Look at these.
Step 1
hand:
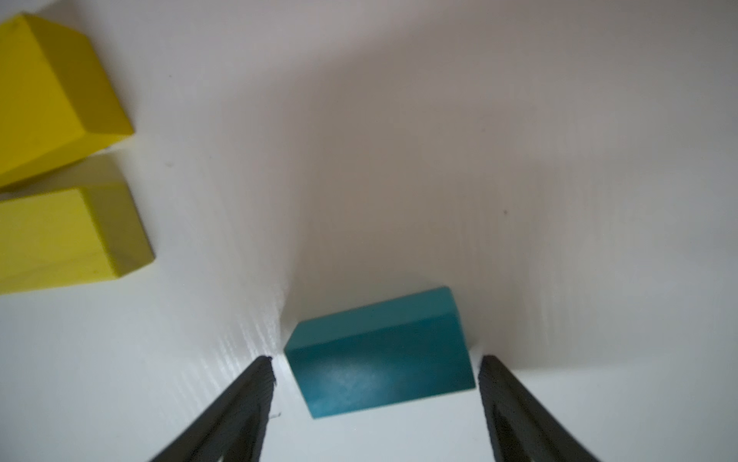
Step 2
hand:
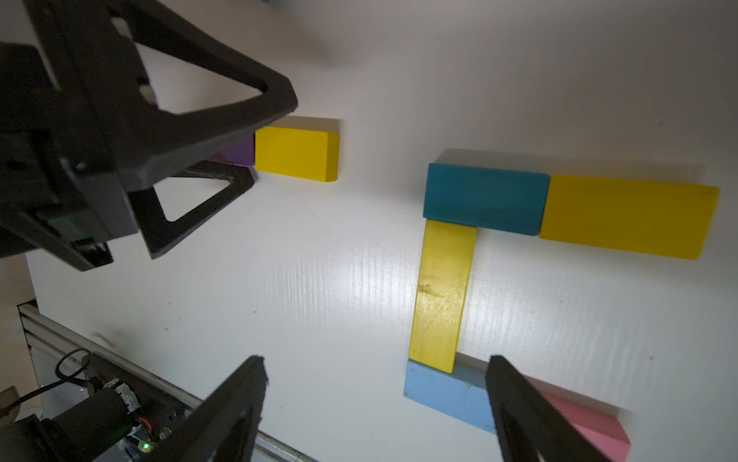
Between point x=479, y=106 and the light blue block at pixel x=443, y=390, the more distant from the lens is the light blue block at pixel x=443, y=390.
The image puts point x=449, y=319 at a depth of 6.3 inches.
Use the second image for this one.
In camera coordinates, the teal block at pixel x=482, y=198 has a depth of 5.4 inches.
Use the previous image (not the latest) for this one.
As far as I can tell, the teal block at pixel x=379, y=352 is 3.3 inches from the camera.
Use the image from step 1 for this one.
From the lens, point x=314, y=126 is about 3.2 inches away.
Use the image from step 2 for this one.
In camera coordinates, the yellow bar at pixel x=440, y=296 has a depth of 6.3 inches.
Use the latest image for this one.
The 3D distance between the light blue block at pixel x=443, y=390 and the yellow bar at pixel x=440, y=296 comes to 2.3 inches.
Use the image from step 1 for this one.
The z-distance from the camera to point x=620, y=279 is 3.5 inches.
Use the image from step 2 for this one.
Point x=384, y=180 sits 6.6 inches from the camera.
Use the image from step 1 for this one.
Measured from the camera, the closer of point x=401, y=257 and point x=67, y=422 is point x=401, y=257.
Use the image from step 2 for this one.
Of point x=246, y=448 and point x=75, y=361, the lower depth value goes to point x=246, y=448.
